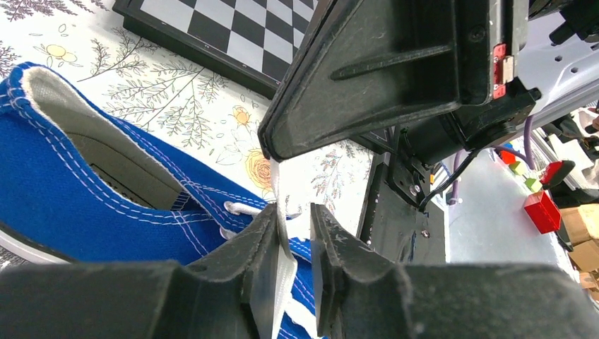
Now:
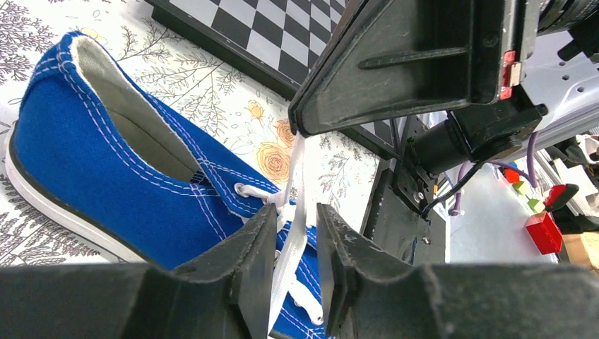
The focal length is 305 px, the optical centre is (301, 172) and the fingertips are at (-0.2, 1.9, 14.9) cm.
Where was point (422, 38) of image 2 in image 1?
[400, 38]
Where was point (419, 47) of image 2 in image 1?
[398, 48]
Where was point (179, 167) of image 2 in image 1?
[161, 189]
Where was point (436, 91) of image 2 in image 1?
[422, 94]
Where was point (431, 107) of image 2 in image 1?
[417, 114]
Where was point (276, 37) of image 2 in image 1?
[258, 36]
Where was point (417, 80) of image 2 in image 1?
[399, 84]
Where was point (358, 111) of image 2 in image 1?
[336, 127]
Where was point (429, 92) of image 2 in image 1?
[414, 95]
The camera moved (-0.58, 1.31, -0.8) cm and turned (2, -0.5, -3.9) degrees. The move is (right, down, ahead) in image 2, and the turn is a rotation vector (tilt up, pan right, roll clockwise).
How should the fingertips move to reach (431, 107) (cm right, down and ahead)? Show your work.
Match in image 1: (417, 114)
Lens distortion: small
Corrected for the turn = (417, 114) rotated by (-2, 0.5, 3.9) degrees = (423, 133)
Parallax in y = 133 - 107 = 26 px
Pixels from centre = 133 - 172 = -39 px
Depth = (focal length * move down - pixels from centre * move ahead) / parallax = (305 * 1.31 - (-39) * (-0.8)) / 26 = (399.55 - 31.2) / 26 = 368.35 / 26 = 14.2 cm
Right of the camera = (x - centre x) * depth / focal length = (431 - 301) * 14.2 / 305 = 6.1 cm
Down from the camera = (y - centre y) * depth / focal length = (107 - 172) * 14.2 / 305 = -3.0 cm
From the fingertips = (right, down, depth) - fingertips = (6.1, -3.0, 14.2) - (-0.2, 1.9, 14.9) = (6.3, -4.9, -0.7) cm
Between the fingers? no
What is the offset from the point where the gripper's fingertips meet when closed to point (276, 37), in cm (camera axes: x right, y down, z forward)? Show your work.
Match in image 1: (258, 36)
Lens distortion: small
Corrected for the turn = (258, 36) rotated by (-2, 0.5, 3.9) degrees = (270, 46)
Parallax in y = 46 - 37 = 9 px, too small to triangulate
Depth by eye ≈ 32.1 cm
Right of the camera ≈ -2.6 cm
Down from the camera ≈ -14.4 cm
From the fingertips = (right, down, depth) - fingertips = (-2.6, -14.4, 32.1) - (-0.2, 1.9, 14.9) = (-2.4, -16.3, 17.2) cm
Between the fingers? no
